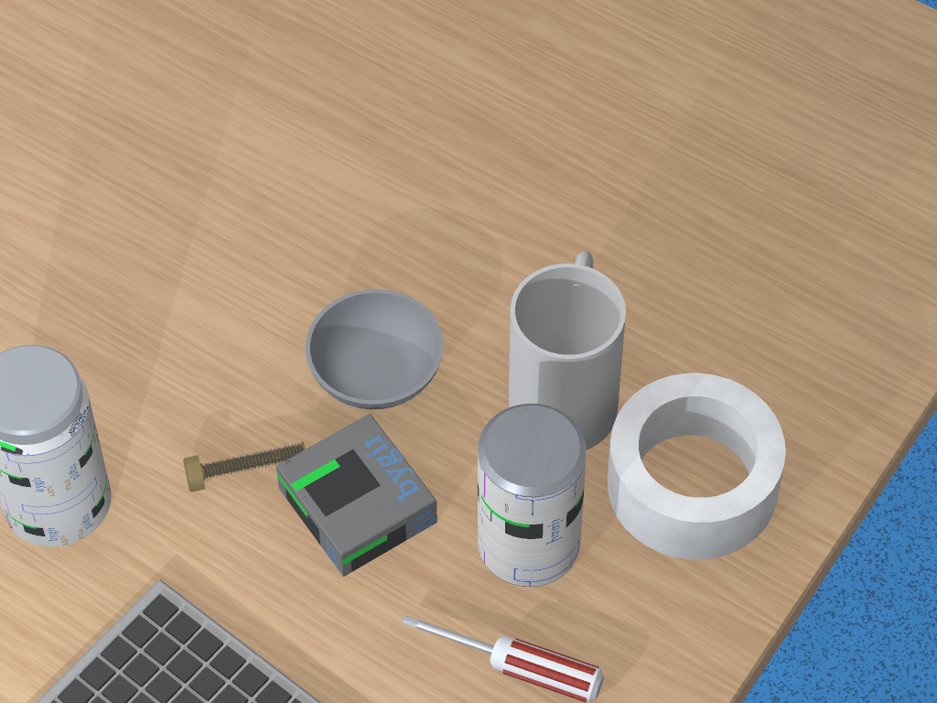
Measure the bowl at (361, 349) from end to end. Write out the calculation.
Real size ≈ 9.1 cm
Edges: (306, 349), (442, 349)
Size in pixels = 442 - 306 = 136 px
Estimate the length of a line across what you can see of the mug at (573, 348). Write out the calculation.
Real size ≈ 7.1 cm
Edges: (510, 343), (621, 353)
Size in pixels = sqrt((621 - 510)^2 + (353 - 343)^2) = 111 px
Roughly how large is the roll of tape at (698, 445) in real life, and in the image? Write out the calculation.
Real size ≈ 12.1 cm
Edges: (682, 558), (708, 375)
Size in pixels = sqrt((708 - 682)^2 + (558 - 375)^2) = 185 px
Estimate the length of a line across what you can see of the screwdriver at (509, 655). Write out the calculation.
Real size ≈ 13.2 cm
Edges: (403, 618), (601, 687)
Size in pixels = sqrt((601 - 403)^2 + (687 - 618)^2) = 210 px
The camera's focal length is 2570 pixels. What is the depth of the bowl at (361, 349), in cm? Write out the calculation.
Distance from the camera = focal length * real size / size in pixels = 2570 * 9.1 / 136 = 172.0 cm
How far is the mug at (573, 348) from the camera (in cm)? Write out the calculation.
Distance from the camera = focal length * real size / size in pixels = 2570 * 7.1 / 111 = 164.4 cm
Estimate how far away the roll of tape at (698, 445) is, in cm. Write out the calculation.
Distance from the camera = focal length * real size / size in pixels = 2570 * 12.1 / 185 = 168.1 cm
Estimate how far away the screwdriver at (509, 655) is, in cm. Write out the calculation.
Distance from the camera = focal length * real size / size in pixels = 2570 * 13.2 / 210 = 161.5 cm
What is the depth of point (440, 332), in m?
1.713
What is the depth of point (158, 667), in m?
1.593
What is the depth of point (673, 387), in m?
1.668
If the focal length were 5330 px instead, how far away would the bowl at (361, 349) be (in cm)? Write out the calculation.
Distance from the camera = focal length * real size / size in pixels = 5330 * 9.1 / 136 = 356.6 cm
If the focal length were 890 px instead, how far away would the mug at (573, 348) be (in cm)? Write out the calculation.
Distance from the camera = focal length * real size / size in pixels = 890 * 7.1 / 111 = 56.9 cm
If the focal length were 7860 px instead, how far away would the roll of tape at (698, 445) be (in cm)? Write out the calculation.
Distance from the camera = focal length * real size / size in pixels = 7860 * 12.1 / 185 = 514.1 cm
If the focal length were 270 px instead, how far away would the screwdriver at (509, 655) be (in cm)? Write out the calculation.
Distance from the camera = focal length * real size / size in pixels = 270 * 13.2 / 210 = 17.0 cm
